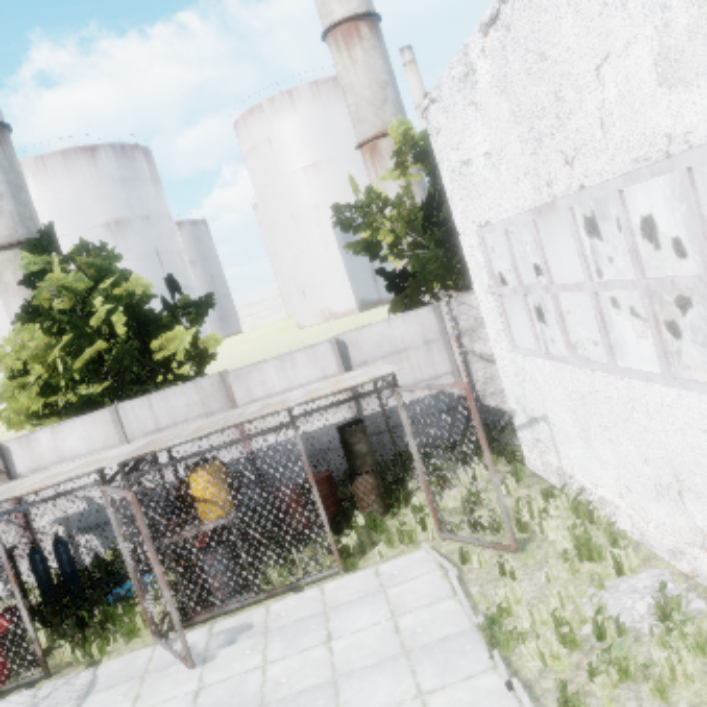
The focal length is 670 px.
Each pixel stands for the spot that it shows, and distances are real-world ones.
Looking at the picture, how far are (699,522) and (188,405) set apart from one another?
12.4m

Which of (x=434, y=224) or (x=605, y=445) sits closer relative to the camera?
(x=605, y=445)

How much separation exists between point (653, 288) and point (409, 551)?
22.4 ft

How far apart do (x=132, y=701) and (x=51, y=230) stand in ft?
45.4

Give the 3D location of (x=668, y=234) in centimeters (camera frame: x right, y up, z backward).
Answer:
(681, 259, -1426)

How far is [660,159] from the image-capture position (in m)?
6.47

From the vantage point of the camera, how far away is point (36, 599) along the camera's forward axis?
15.9m

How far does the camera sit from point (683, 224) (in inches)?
562

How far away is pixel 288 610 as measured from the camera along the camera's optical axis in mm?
11422

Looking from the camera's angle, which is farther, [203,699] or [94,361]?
[94,361]

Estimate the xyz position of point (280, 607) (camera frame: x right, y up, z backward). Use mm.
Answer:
(-1245, -4342, -11597)

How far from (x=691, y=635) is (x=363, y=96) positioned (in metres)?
60.3

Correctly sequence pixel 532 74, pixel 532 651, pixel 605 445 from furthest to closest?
1. pixel 605 445
2. pixel 532 74
3. pixel 532 651

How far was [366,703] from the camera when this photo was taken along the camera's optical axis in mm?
8220

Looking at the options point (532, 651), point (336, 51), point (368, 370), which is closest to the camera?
point (532, 651)

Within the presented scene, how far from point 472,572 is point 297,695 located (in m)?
3.32

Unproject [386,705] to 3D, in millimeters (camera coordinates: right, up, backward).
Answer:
(402, -4191, -8090)

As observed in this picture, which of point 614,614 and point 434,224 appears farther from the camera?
point 434,224

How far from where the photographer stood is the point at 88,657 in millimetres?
12062

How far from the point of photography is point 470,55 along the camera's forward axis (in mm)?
10256

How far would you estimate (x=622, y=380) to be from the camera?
8.80 metres

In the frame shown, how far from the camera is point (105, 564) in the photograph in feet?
53.0

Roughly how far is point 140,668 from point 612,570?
756cm
